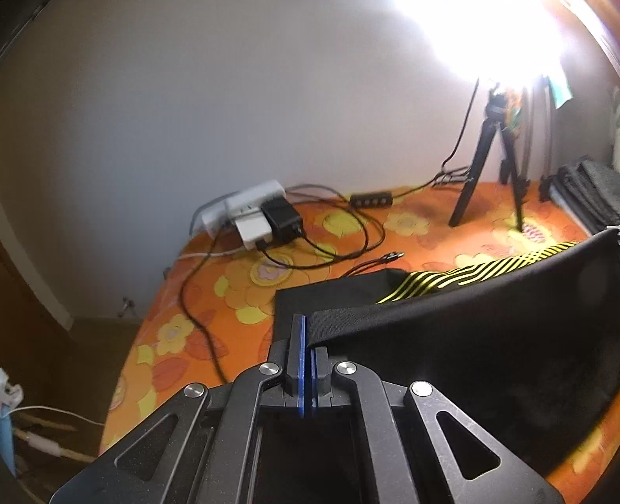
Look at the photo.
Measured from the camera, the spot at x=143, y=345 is 25 cm away.
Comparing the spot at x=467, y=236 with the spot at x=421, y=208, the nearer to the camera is the spot at x=467, y=236.
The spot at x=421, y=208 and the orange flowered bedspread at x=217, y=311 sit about 34 cm from each other.
